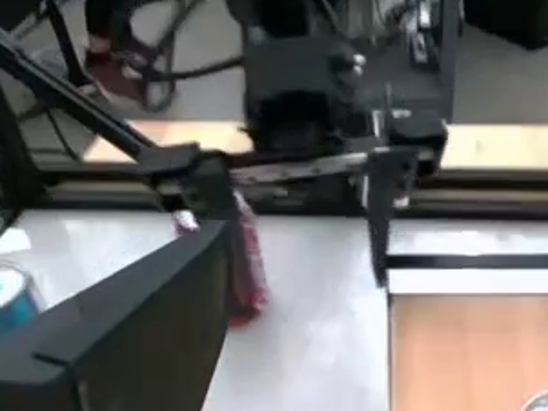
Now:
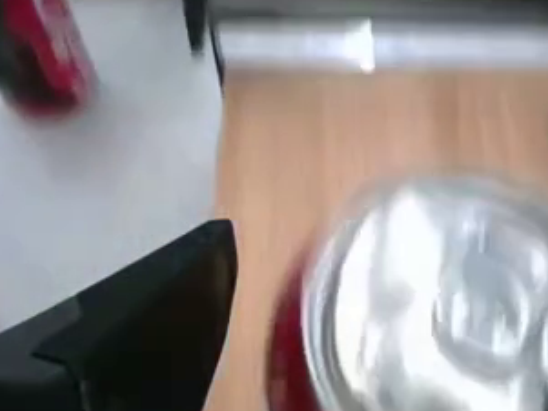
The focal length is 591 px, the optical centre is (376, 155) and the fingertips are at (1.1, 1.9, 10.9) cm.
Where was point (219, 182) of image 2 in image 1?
[390, 397]
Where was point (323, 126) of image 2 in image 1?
[469, 347]
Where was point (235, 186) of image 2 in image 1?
[403, 399]
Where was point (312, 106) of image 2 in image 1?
[459, 330]
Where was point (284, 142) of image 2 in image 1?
[441, 362]
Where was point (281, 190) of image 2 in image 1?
[443, 402]
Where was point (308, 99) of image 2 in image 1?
[456, 325]
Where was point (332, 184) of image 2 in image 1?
[479, 397]
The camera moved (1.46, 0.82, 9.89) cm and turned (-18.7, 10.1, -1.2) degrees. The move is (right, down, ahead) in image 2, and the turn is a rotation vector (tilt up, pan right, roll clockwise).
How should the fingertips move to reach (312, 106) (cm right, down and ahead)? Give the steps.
Match in image 1: (459, 330)
Lens distortion: small
Without the rotation = (459, 330) rotated by (18.7, -10.1, 1.2) degrees = (351, 132)
Disparity in x = 351 - 312 = 39 px
Pixels from centre = 351 - 376 = -25 px
Depth = (focal length * move right - pixels from centre * move ahead) / disparity = (591 * 1.46 - (-25) * 9.89) / 39 = (862.86 - (-247.25)) / 39 = 1110.11 / 39 = 28.5 cm
Right of the camera = (x - centre x) * depth / focal length = (312 - 376) * 28.5 / 591 = -3.1 cm
Down from the camera = (y - centre y) * depth / focal length = (106 - 155) * 28.5 / 591 = -2.4 cm
From the fingertips = (right, down, depth) - fingertips = (-3.1, -2.4, 28.5) - (1.1, 1.9, 10.9) = (-4.2, -4.3, 17.6) cm
Would the fingertips close on that exact spot? no
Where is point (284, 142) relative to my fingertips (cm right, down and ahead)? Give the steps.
Match in image 1: (441, 362)
Lens distortion: small
Without the rotation = (441, 362) rotated by (18.7, -10.1, 1.2) degrees = (333, 161)
Disparity in x = 333 - 284 = 49 px
Pixels from centre = 333 - 376 = -43 px
Depth = (focal length * move right - pixels from centre * move ahead) / disparity = (591 * 1.46 - (-43) * 9.89) / 49 = (862.86 - (-425.27)) / 49 = 1288.13 / 49 = 26.3 cm
Right of the camera = (x - centre x) * depth / focal length = (284 - 376) * 26.3 / 591 = -4.1 cm
Down from the camera = (y - centre y) * depth / focal length = (142 - 155) * 26.3 / 591 = -0.6 cm
From the fingertips = (right, down, depth) - fingertips = (-4.1, -0.6, 26.3) - (1.1, 1.9, 10.9) = (-5.2, -2.5, 15.4) cm
Would the fingertips close on that exact spot? no
